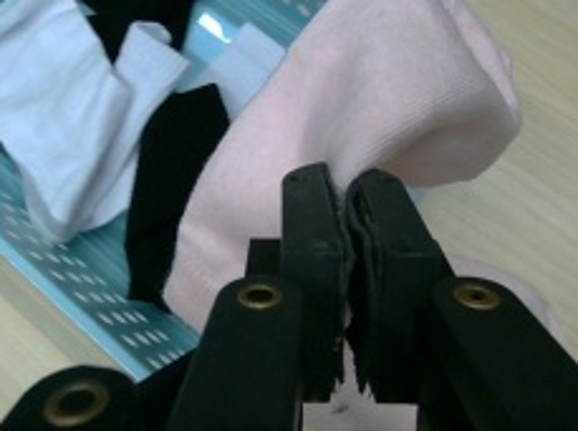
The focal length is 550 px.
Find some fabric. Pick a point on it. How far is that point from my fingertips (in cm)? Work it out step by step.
Where the fingertips would meet: at (332, 208), depth: about 11.2 cm
Fabric: at (69, 104), depth: about 30.7 cm
Forward = object depth - fingertip depth = 30.7 - 11.2 = 19.5 cm
Right of the fingertips: about -13.2 cm
Down from the fingertips: about -4.7 cm
Distance = sqrt(forward^2 + right^2 + down^2) = sqrt(19.5^2 + (-13.2)^2 + (-4.7)^2) = 24.0 cm
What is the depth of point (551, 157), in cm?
32.2
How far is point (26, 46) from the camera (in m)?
0.344
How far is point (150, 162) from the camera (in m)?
0.297
